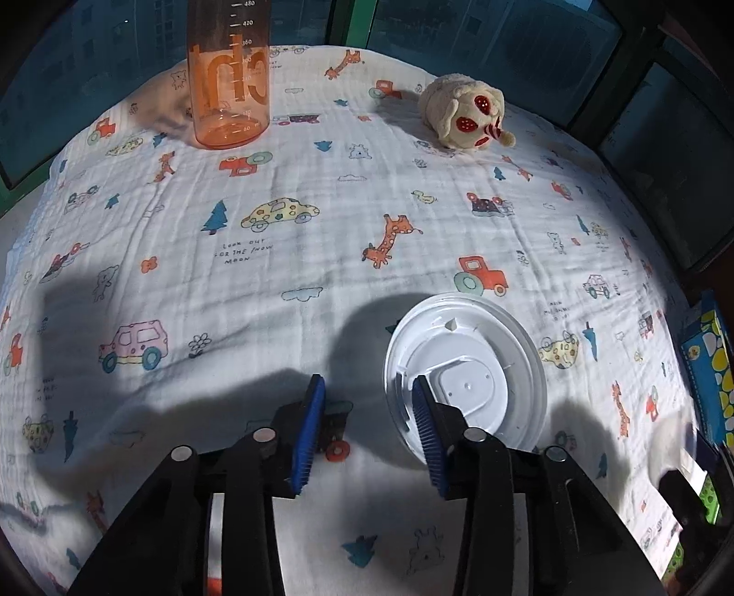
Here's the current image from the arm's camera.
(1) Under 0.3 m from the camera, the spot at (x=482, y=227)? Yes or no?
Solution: yes
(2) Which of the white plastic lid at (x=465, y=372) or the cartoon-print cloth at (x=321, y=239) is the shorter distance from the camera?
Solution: white plastic lid
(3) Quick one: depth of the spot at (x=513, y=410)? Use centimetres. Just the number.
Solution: 13.5
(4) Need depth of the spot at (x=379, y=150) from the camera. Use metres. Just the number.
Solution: 0.226
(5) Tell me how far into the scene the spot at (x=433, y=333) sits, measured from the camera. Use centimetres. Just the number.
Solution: 14.6
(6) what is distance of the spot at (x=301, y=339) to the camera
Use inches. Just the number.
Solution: 5.4
